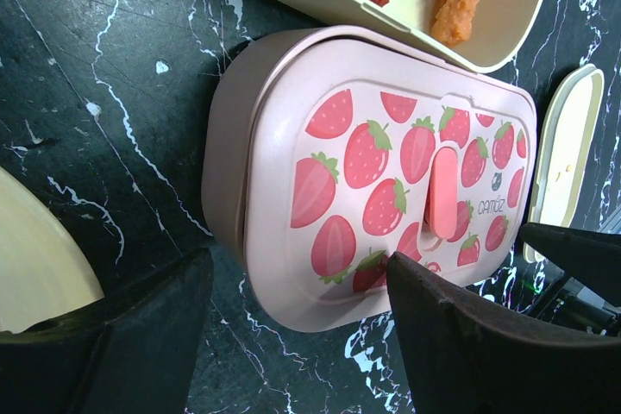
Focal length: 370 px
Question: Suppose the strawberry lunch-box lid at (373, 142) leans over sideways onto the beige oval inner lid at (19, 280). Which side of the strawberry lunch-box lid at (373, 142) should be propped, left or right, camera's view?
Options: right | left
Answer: left

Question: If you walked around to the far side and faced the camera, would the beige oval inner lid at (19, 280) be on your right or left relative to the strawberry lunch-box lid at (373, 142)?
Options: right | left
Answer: right

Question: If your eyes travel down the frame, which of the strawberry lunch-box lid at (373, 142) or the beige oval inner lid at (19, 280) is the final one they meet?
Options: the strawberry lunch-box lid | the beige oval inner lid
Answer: the beige oval inner lid

